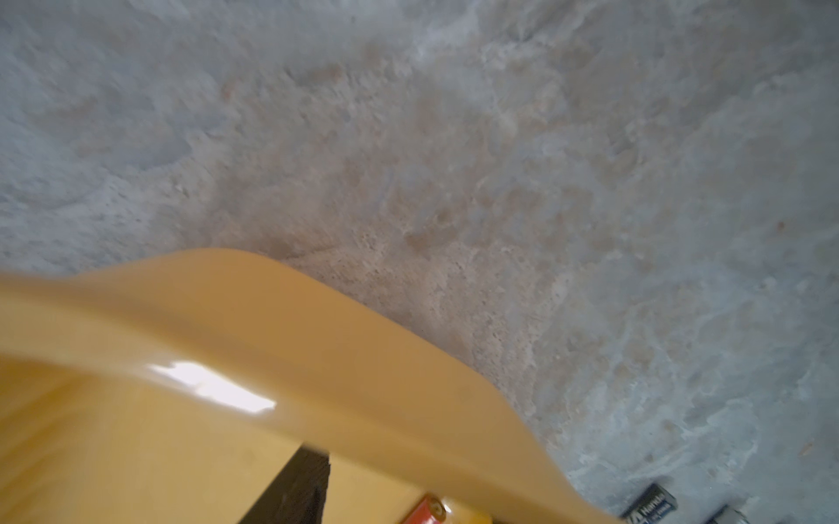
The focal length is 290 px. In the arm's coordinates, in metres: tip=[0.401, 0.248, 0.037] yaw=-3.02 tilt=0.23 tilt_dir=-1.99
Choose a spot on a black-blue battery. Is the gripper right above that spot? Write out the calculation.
Black-blue battery: pixel (653, 505)
Going straight down, the gripper lands at: (402, 401)
Offset right in the picture ~ 0.121 m
Offset up in the picture ~ -0.059 m
Picture right, in the arm's axes = (cos(yaw), sin(yaw)) = (cos(-3.02), sin(-3.02)) = (-0.993, -0.121)
Picture up, in the arm's axes = (-sin(yaw), cos(yaw)) = (0.121, -0.993)
Move = offset right * picture right + offset up * picture up = 0.121 * (-0.993, -0.121) + (-0.059) * (0.121, -0.993) = (-0.127, 0.044) m
New position = tip + move = (0.401, 0.248) + (-0.127, 0.044) = (0.274, 0.292) m
Distance to move = sqrt((-0.127)**2 + 0.044**2) = 0.134 m
Lined up (within 0.02 m)? 0.134 >= 0.02, so no
